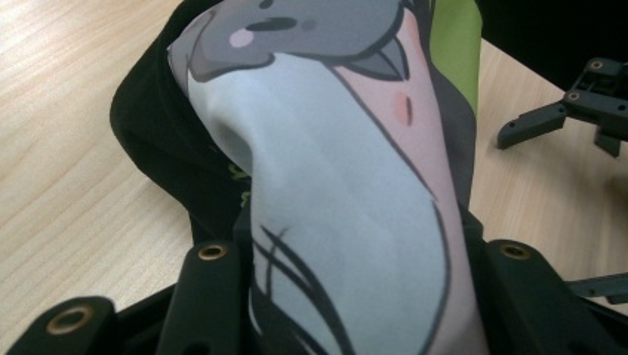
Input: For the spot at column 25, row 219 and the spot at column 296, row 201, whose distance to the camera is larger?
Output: spot at column 25, row 219
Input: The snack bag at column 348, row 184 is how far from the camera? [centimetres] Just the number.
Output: 6.3
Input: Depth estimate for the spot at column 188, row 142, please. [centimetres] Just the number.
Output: 9.7
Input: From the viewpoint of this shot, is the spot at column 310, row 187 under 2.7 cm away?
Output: Nope.
